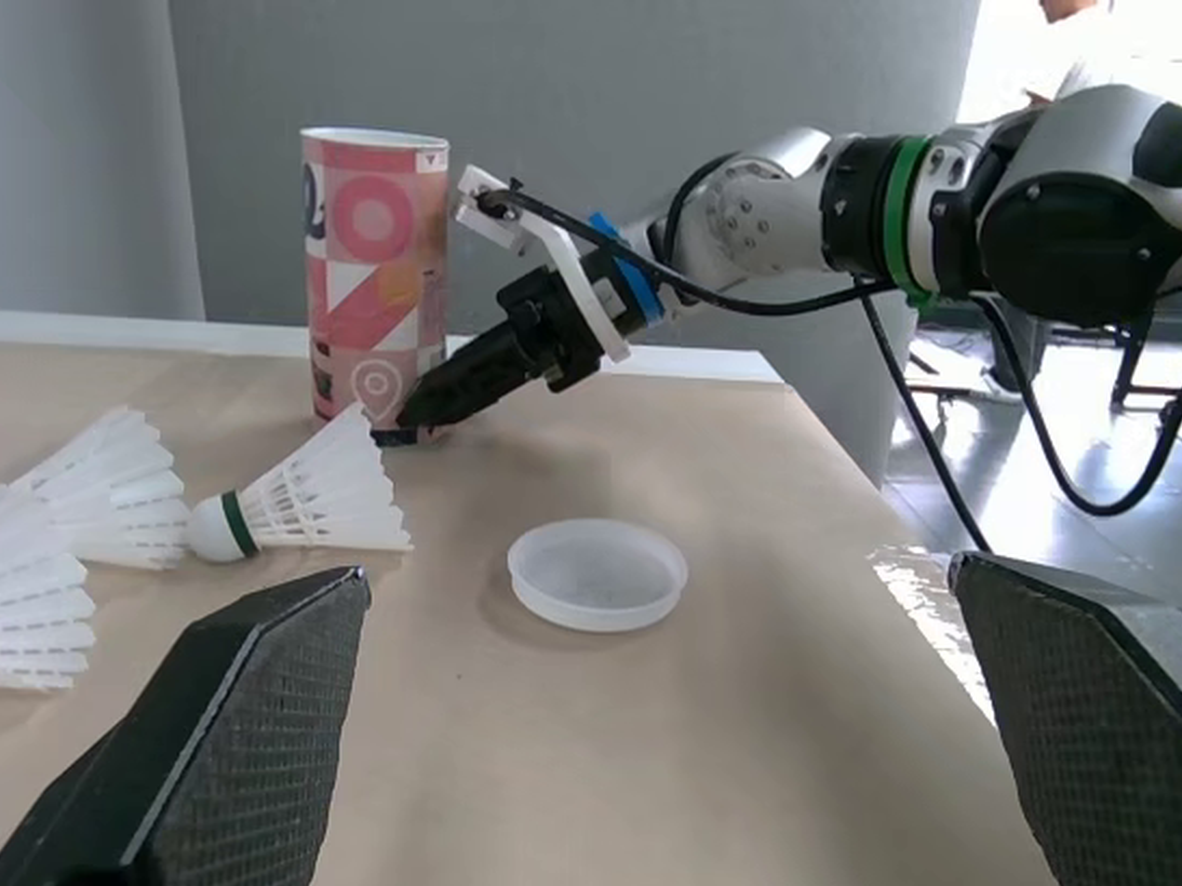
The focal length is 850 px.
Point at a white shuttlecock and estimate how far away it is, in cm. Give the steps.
Position in the image: (331, 495)
Endpoints: (193, 546), (385, 475)
Size in pixels = sqrt((385 - 193)^2 + (546 - 475)^2) = 205 px
True size ≈ 7.5 cm
Distance from the camera = focal length * true size / size in pixels = 850 * 7.5 / 205 = 31.1 cm
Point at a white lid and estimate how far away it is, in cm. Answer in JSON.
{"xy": [591, 573], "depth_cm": 32.3}
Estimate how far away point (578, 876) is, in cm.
19.8
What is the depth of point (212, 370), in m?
0.52
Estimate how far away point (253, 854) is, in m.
0.07
